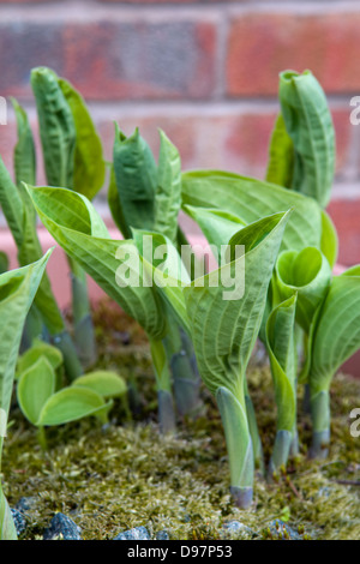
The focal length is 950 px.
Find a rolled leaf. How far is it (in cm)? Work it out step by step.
Location: (283, 376)
Edge pixels: (283, 301), (283, 465)
Span in the image = 465 - 301 = 164 px
True span ≈ 9.2 cm
Depth = focal length × true span / span in the image = 950 × 9.2 / 164 = 53.3 cm
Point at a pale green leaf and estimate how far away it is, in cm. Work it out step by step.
Location: (257, 204)
Edge pixels: (183, 177), (335, 252)
Span in the image = √((335 - 183)² + (252 - 177)²) = 169 px
True span ≈ 10.2 cm
Depth = focal length × true span / span in the image = 950 × 10.2 / 169 = 57.3 cm
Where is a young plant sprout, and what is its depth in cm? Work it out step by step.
Location: (70, 173)
Edge pixels: (51, 70), (91, 363)
Span in the image = √((91 - 51)² + (363 - 70)²) = 296 px
True span ≈ 18.6 cm
Depth = focal length × true span / span in the image = 950 × 18.6 / 296 = 59.7 cm
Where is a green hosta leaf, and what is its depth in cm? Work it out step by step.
Location: (229, 315)
Edge pixels: (208, 387), (265, 219)
Span in the image = √((265 - 208)² + (387 - 219)²) = 177 px
True span ≈ 9.0 cm
Depth = focal length × true span / span in the image = 950 × 9.0 / 177 = 48.3 cm
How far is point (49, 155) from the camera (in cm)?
59.5
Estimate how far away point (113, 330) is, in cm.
80.0
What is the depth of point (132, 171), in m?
0.55
